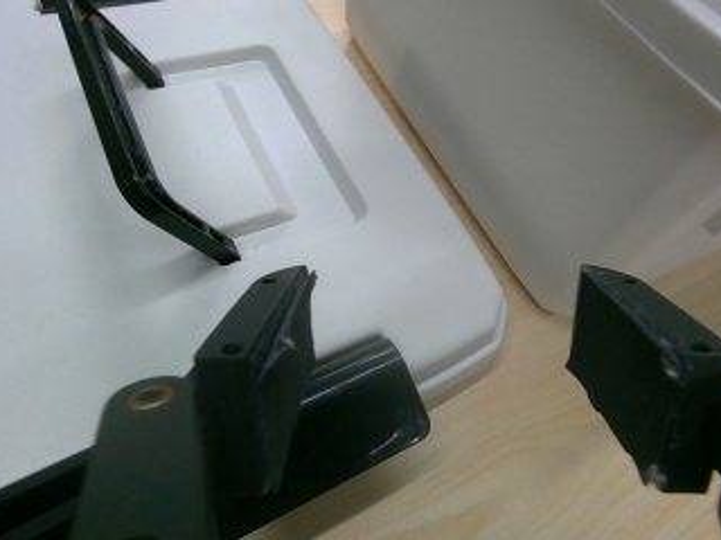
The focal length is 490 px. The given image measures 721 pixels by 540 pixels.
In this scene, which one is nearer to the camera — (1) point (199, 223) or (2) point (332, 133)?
(1) point (199, 223)

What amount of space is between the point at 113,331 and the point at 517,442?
14.5cm

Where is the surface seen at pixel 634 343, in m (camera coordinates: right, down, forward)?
(0.044, 0.012, 0.076)

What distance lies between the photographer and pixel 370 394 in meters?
0.143

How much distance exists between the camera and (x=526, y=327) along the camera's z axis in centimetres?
20.6

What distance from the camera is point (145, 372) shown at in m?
0.149

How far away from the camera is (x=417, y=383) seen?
0.166m

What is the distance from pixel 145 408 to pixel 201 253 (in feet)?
0.363

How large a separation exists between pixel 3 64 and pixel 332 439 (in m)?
0.198

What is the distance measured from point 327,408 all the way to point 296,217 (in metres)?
0.078

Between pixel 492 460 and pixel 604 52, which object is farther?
pixel 492 460

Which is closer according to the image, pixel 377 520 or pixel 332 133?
pixel 377 520

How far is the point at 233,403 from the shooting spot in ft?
0.230

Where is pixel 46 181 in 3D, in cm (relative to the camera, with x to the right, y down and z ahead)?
(-11.0, -3.1, 17.9)

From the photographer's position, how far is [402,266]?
18.2 cm

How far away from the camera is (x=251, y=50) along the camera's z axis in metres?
0.232

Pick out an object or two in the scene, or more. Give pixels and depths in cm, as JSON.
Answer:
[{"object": "lid", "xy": [88, 226], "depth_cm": 17.2}]

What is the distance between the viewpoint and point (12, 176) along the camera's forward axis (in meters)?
0.178
